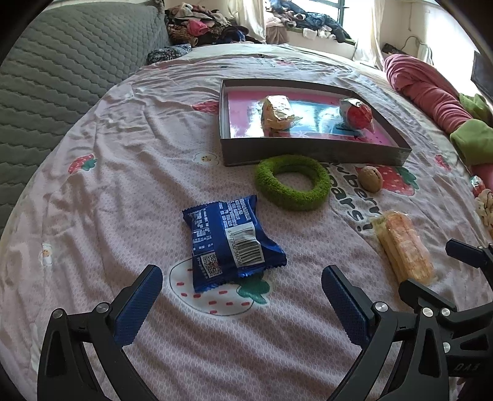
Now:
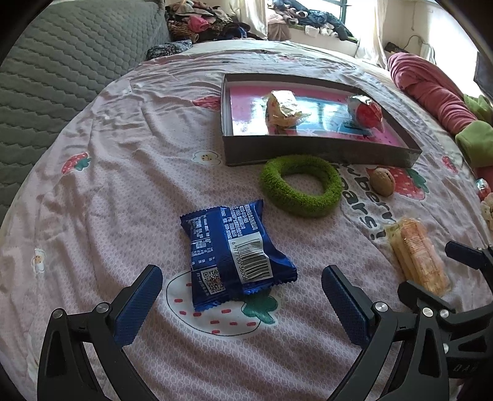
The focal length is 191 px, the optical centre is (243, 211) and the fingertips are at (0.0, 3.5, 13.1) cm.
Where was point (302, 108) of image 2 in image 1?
[296, 111]
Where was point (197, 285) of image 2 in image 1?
[197, 269]
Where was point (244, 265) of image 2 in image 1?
[239, 250]
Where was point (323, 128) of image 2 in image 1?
[315, 130]
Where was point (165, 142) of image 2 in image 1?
[167, 144]
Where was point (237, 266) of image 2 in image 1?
[233, 251]
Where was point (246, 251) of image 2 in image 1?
[240, 237]
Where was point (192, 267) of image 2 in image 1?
[193, 253]
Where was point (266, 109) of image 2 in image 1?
[261, 113]
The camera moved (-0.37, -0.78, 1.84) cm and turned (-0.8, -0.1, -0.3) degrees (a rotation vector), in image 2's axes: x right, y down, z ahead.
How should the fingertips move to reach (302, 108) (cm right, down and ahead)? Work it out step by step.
In image 1: (296, 111)
Lens distortion: too large to triangulate
Estimated depth ~ 26.8 cm
Right of the camera ~ 9.7 cm
Down from the camera ~ -16.8 cm
Offset = (right, down, depth) - fingertips = (9.7, -16.8, 26.8) - (0.0, 3.5, 13.1) = (9.7, -20.3, 13.7) cm
Is that point where the fingertips would close? no
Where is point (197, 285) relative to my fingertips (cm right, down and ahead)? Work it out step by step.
In image 1: (197, 269)
Lens distortion: too large to triangulate
Estimated depth ~ 11.4 cm
Right of the camera ~ -3.0 cm
Down from the camera ~ 4.8 cm
Offset = (right, down, depth) - fingertips = (-3.0, 4.8, 11.4) - (0.0, 3.5, 13.1) = (-3.0, 1.3, -1.7) cm
Is that point where the fingertips would close? maybe
